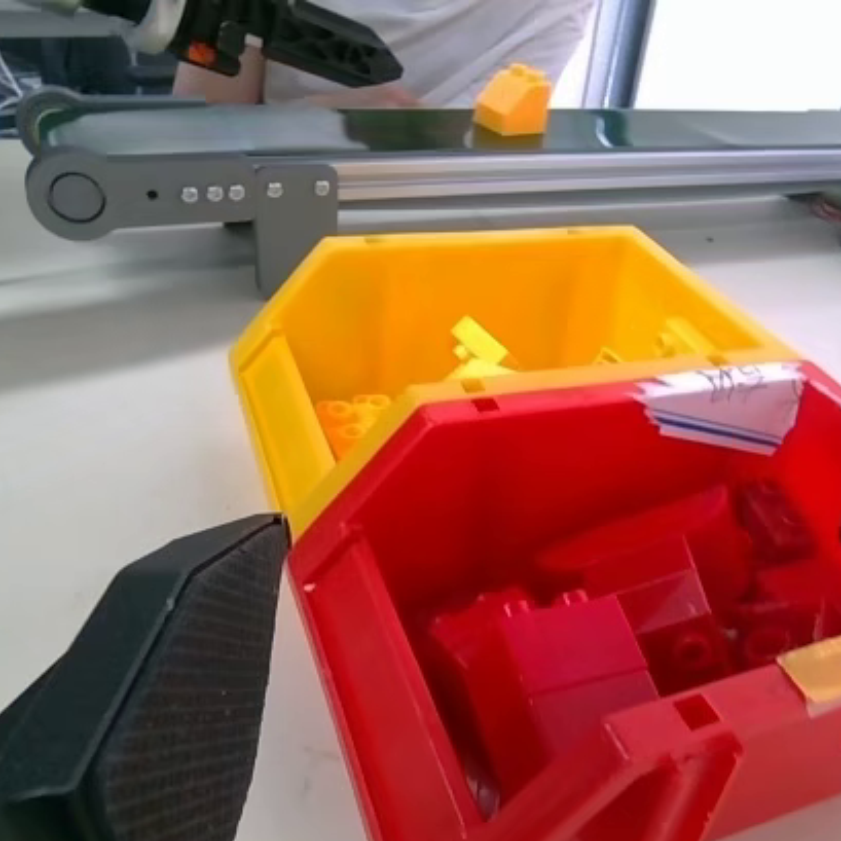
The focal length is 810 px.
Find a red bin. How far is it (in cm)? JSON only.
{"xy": [523, 636], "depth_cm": 17.1}
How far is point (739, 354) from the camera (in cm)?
26.0
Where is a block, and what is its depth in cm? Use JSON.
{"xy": [515, 97], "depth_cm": 47.4}
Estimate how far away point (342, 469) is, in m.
0.219
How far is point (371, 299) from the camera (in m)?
0.303
